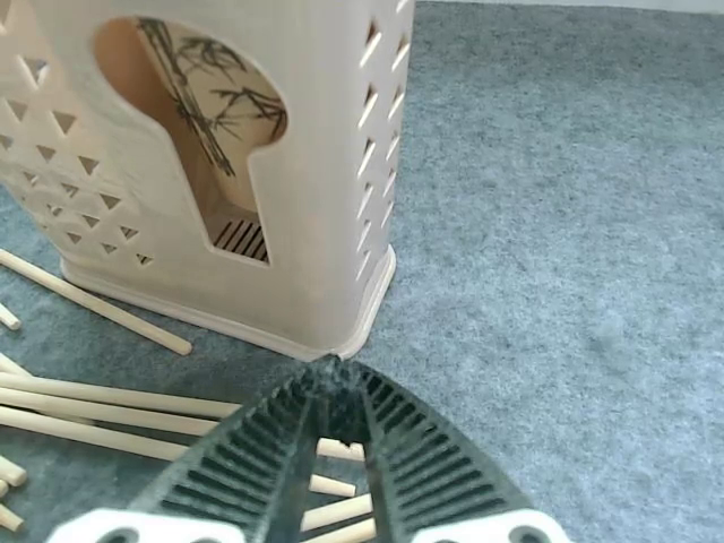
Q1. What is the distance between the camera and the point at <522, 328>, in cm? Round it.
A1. 22 cm

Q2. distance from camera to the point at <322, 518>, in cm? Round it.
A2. 17 cm

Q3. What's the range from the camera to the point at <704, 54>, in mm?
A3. 361 mm

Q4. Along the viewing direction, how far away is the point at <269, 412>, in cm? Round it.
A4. 11 cm

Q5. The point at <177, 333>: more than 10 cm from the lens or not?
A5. Yes

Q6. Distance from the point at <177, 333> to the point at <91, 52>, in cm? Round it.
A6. 12 cm

